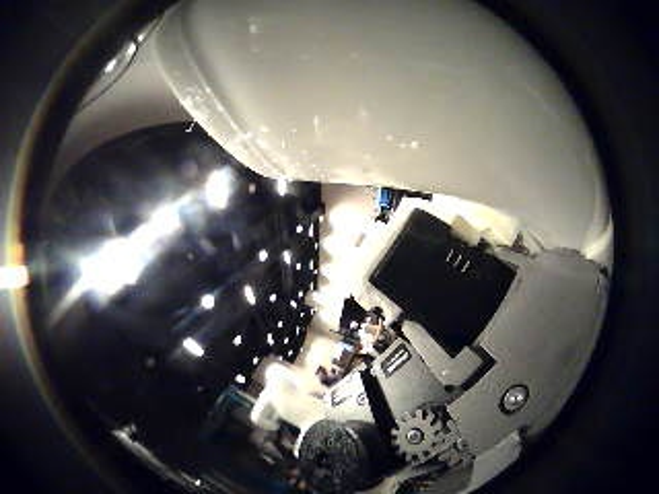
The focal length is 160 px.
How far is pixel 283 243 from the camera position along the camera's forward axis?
4.69m

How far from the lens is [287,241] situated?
4860 millimetres

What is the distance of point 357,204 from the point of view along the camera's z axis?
562.3 centimetres

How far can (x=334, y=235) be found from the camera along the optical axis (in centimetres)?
641.2

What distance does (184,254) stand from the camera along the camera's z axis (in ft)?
7.05

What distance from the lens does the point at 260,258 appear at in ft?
13.01

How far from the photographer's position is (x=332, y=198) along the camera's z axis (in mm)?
6064
